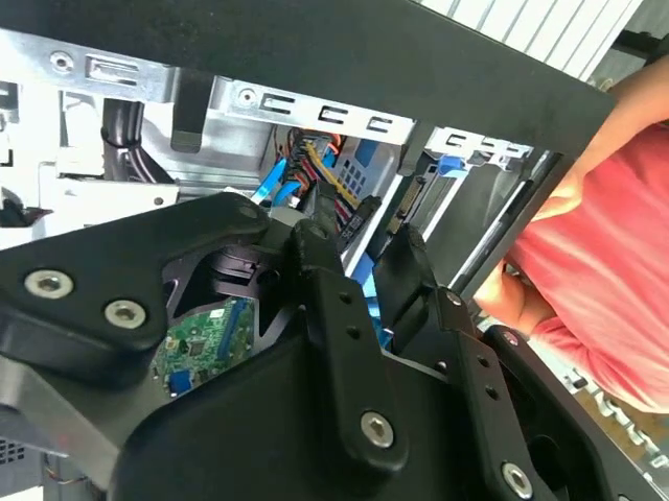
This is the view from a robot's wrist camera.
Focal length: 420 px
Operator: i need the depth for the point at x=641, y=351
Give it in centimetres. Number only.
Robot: 63.2
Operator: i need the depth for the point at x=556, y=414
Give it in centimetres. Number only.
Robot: 9.1
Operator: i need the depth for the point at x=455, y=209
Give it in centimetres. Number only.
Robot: 30.0
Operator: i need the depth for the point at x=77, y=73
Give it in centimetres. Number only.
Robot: 10.2
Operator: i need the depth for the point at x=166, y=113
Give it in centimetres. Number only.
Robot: 28.7
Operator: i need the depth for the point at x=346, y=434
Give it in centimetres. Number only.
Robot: 6.0
